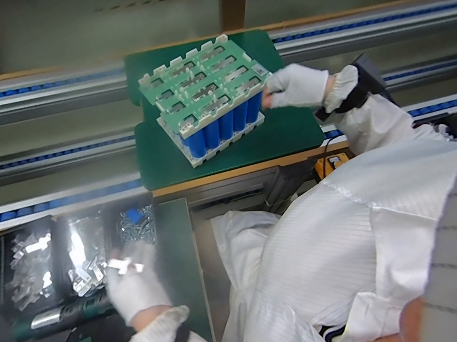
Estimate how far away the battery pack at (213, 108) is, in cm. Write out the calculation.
Edge pixels: (161, 127), (258, 62)
Actual span ~ 28.5 cm
Span in the image = sqrt((258 - 161)**2 + (127 - 62)**2) = 117 px
Focal length ~ 220 px
Depth = focal length * actual span / span in the image = 220 * 28.5 / 117 = 53.6 cm
